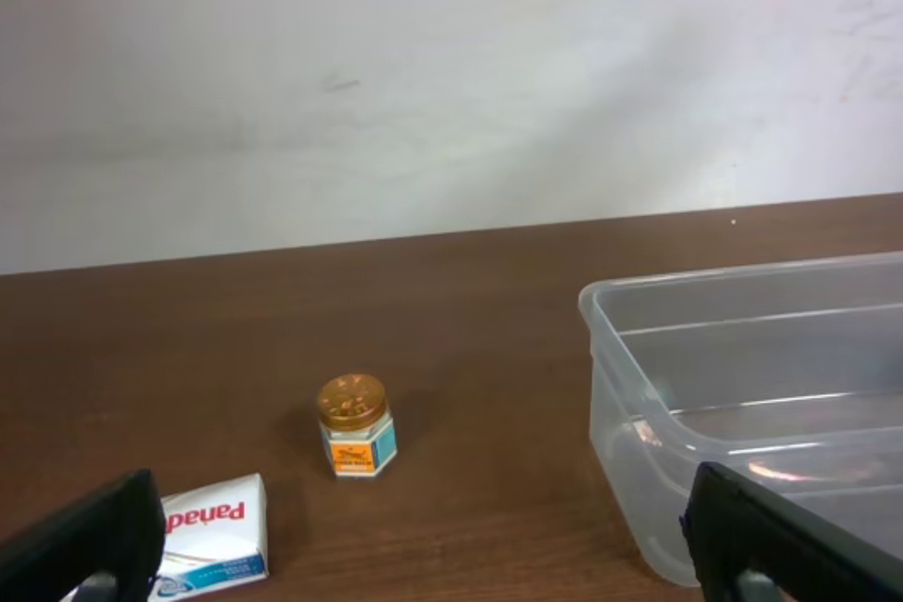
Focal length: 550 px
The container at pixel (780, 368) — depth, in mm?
325 mm
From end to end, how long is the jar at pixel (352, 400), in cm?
5.9 cm
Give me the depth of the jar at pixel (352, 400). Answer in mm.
298 mm
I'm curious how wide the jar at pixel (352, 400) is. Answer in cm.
3.9 cm
